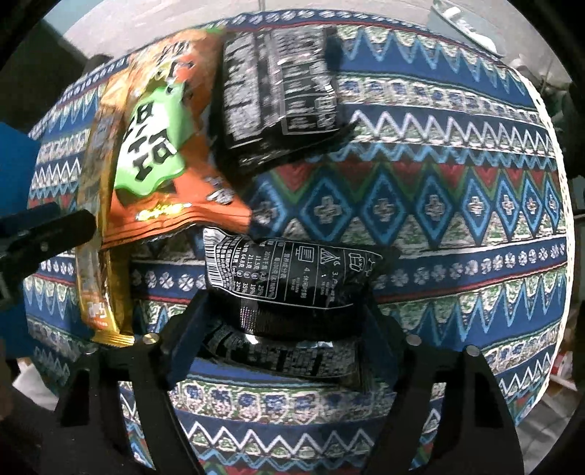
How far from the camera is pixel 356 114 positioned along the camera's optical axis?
0.261ft

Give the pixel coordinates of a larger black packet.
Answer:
(278, 95)

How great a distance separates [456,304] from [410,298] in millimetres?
26

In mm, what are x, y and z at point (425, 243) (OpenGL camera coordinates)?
(55, -3, -76)

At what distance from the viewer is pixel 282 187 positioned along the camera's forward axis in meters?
0.08

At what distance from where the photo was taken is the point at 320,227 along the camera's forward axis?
0.268 ft

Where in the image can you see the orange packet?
(160, 145)

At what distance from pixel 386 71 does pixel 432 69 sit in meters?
0.03

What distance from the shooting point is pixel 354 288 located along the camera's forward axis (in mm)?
76

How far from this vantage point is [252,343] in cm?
7.9

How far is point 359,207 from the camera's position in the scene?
0.262 ft

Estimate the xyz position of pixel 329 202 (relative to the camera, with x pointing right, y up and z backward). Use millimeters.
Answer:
(17, 12, -82)

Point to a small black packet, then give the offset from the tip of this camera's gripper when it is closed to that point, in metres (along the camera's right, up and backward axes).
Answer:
(292, 278), offset (0.002, 0.022, 0.052)

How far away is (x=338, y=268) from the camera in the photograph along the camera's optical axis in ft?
0.25

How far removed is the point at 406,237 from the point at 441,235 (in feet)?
0.06

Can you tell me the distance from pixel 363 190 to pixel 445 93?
0.239 ft

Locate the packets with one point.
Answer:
(329, 280)

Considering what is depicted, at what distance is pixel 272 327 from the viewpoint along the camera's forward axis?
0.08 metres
